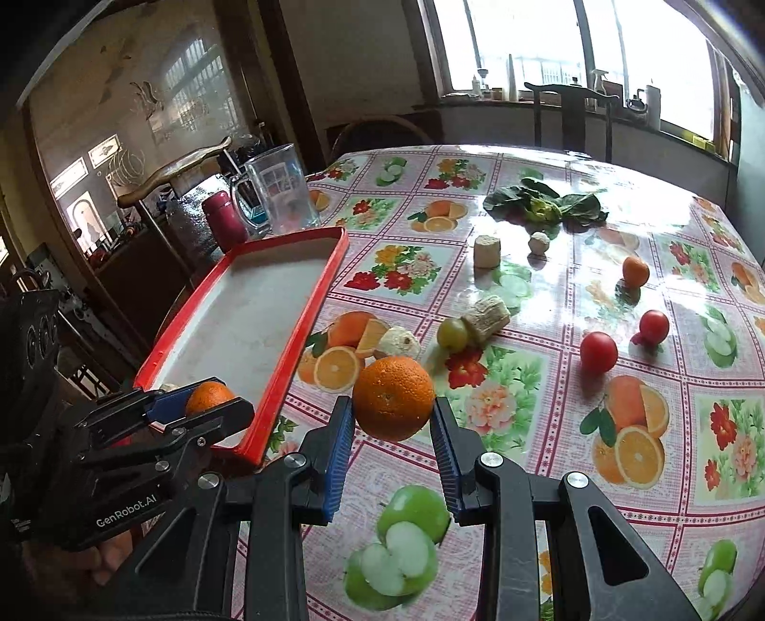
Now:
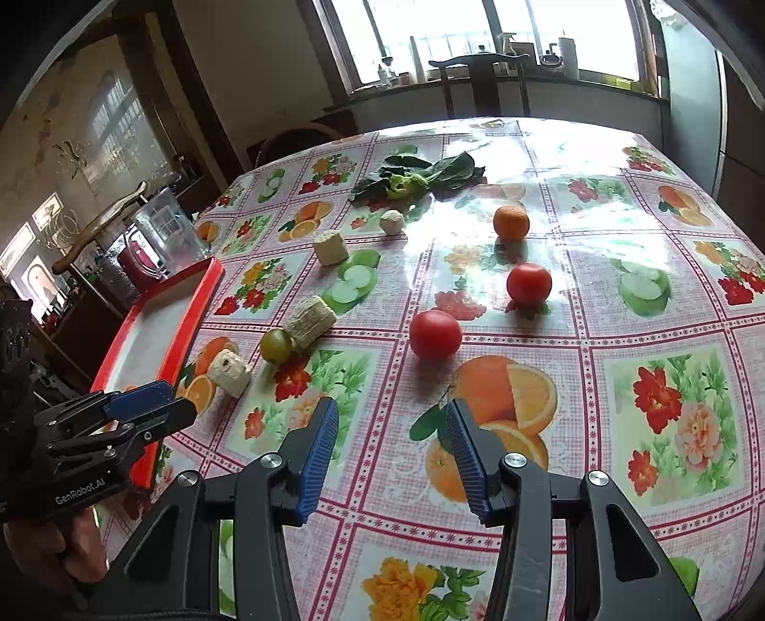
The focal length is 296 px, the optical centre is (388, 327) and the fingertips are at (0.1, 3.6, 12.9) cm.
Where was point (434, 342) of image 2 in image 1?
[602, 359]
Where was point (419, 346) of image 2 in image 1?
[589, 360]
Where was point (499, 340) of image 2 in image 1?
[633, 365]
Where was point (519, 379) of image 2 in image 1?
[647, 396]
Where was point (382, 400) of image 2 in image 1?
[556, 399]
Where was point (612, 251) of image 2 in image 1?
[701, 311]
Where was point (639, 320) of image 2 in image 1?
[716, 369]
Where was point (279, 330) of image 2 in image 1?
[458, 320]
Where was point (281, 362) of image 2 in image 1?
[455, 351]
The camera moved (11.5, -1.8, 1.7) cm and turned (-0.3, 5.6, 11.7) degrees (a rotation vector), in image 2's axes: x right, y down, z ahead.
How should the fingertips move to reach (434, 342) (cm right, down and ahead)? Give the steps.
Same point in image 1: (602, 359)
Lens distortion: too large to triangulate
Depth ≈ 17.2 cm
Right of the camera = (x − centre x) × depth / focal length = (434 − 388) × 17.2 / 296 = 2.7 cm
Down from the camera = (y − centre y) × depth / focal length = (342 − 327) × 17.2 / 296 = 0.9 cm
From the fingertips = (right, down, depth) − fingertips = (2.7, 0.9, 17.2) − (0.1, 3.6, 12.9) = (2.6, -2.7, 4.3) cm
Between the fingers? no
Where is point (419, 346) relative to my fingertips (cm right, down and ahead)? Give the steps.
Same point in image 1: (589, 360)
Lens distortion: too large to triangulate
Depth ≈ 17.7 cm
Right of the camera = (x − centre x) × depth / focal length = (419 − 388) × 17.7 / 296 = 1.9 cm
Down from the camera = (y − centre y) × depth / focal length = (346 − 327) × 17.7 / 296 = 1.1 cm
From the fingertips = (right, down, depth) − fingertips = (1.9, 1.1, 17.7) − (0.1, 3.6, 12.9) = (1.8, -2.5, 4.8) cm
Between the fingers? no
